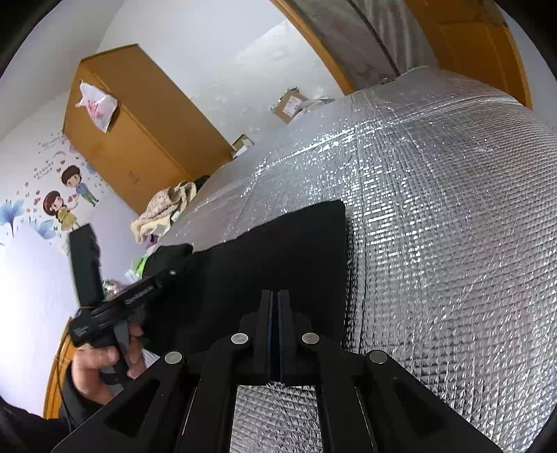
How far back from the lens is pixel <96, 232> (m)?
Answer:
1.276m.
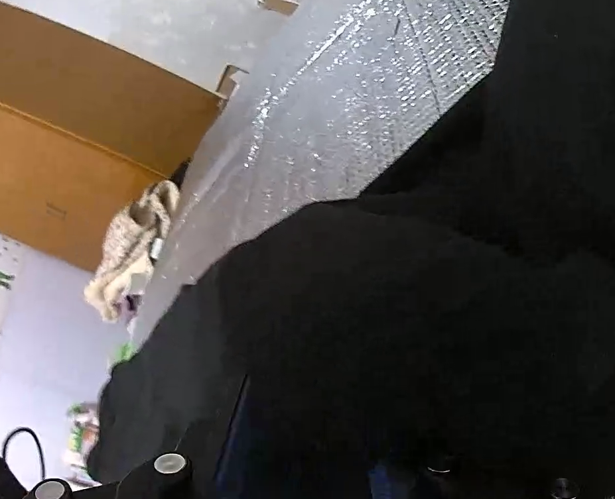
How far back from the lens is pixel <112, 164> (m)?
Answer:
1.218m.
